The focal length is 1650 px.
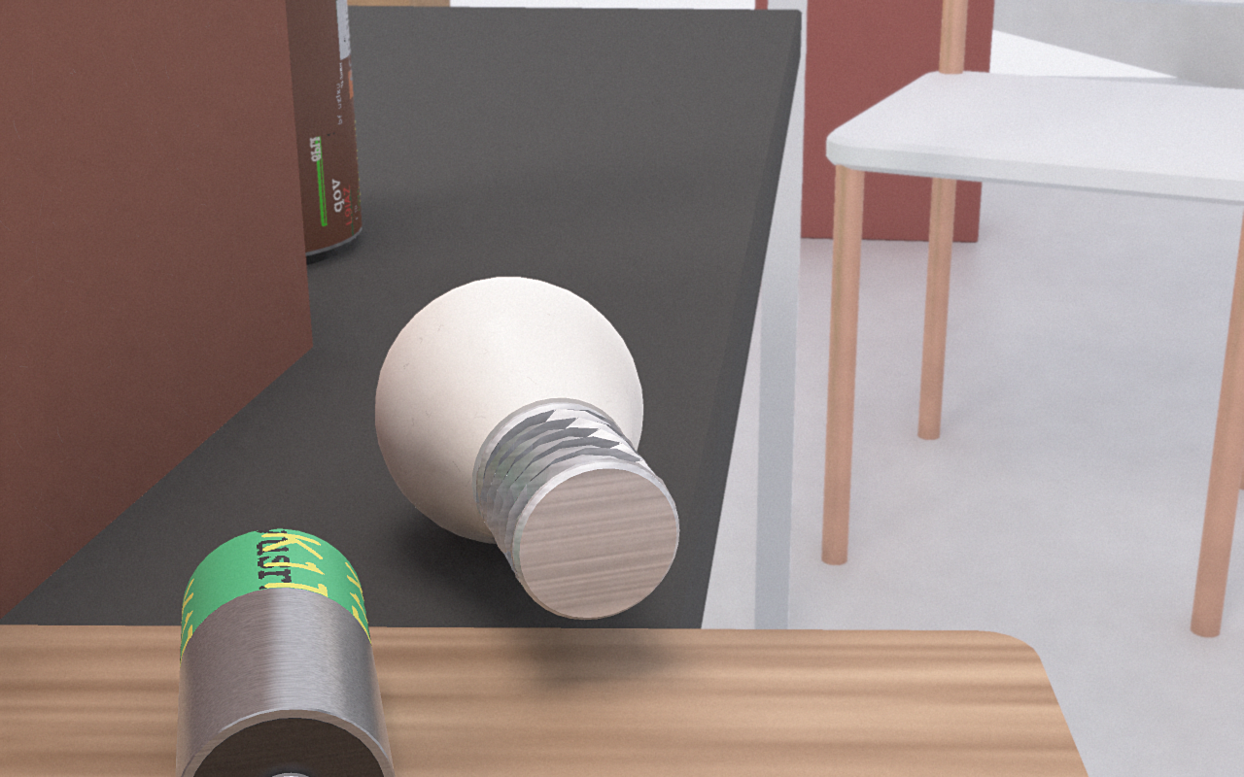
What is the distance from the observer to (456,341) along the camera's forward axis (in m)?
0.27

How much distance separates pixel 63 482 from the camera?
11.25 inches

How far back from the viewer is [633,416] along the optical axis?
0.28 metres

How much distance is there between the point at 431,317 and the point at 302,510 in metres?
0.06

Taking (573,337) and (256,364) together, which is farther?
(256,364)

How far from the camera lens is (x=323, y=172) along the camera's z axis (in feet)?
1.48

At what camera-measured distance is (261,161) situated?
35.8 cm

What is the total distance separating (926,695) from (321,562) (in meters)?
0.09

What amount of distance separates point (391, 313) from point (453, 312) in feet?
0.49

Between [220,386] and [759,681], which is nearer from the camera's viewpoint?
[759,681]

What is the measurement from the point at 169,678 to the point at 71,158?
93 mm

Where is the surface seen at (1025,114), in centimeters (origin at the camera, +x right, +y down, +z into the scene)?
(41.6, -28.3, 169.8)

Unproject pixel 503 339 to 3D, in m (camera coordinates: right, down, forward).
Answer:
(-0.019, -0.008, 0.266)

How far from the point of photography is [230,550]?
0.23m

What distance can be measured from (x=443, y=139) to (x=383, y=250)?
0.15 metres

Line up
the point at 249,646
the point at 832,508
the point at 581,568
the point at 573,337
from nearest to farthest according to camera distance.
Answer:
the point at 249,646, the point at 581,568, the point at 573,337, the point at 832,508

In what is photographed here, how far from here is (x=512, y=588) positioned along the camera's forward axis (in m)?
0.28

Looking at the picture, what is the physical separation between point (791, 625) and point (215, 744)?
1.47 meters

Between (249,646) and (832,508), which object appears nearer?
(249,646)

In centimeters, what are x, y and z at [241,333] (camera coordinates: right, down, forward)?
(-8.2, -1.2, 35.4)

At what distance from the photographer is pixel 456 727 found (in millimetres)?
235

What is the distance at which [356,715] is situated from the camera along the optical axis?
0.644 feet

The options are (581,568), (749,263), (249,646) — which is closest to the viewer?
(249,646)
